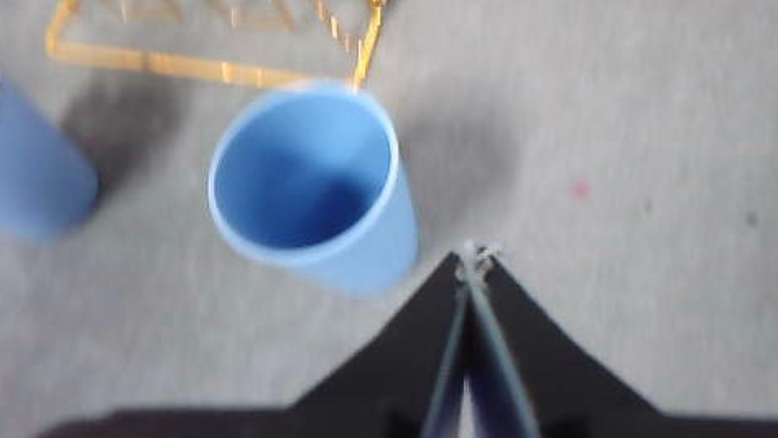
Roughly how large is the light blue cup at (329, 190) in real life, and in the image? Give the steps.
Actual span ≈ 8.2 cm
Opposite edges: (213, 214), (405, 175)
Apparent span = √((405 - 213)² + (214 - 175)²) = 196 px
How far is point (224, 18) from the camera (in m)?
0.50
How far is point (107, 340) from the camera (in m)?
0.41
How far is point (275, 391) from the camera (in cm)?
38.3
